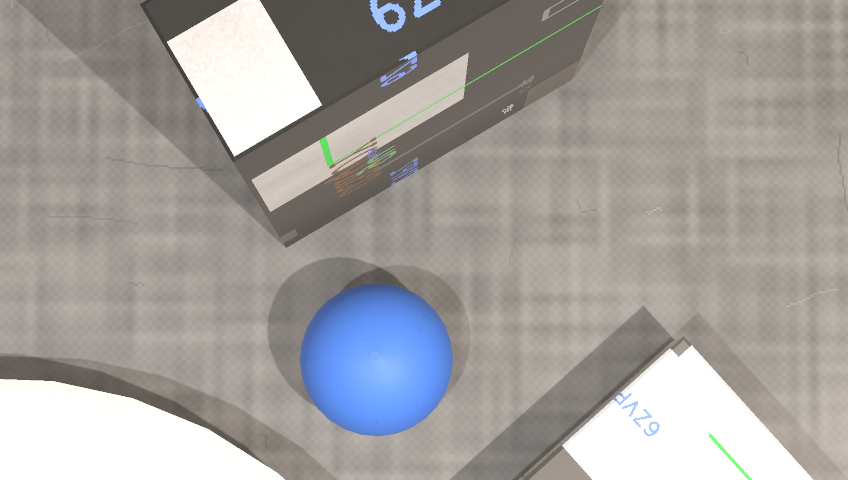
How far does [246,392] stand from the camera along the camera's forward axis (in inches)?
23.47

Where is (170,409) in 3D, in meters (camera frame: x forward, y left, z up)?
(0.596, 0.068, -0.046)

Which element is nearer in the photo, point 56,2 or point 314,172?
point 314,172

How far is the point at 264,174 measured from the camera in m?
0.464

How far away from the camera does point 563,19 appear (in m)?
0.494

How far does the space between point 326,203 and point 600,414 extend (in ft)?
0.290

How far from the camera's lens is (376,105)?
0.461m

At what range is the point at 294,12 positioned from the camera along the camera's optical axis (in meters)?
0.432

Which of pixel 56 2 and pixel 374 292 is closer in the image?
pixel 374 292

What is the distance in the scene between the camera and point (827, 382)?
59.7cm

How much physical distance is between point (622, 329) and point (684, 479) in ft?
0.168

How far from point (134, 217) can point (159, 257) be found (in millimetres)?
13

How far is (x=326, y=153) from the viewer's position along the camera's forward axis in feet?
1.589

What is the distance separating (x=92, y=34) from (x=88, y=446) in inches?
4.49

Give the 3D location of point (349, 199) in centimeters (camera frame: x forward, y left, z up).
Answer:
(57.8, 1.9, 1.1)

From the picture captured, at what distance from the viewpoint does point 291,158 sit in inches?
18.27

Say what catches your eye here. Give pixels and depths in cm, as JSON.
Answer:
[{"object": "ball", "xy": [376, 359], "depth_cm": 55.7}]
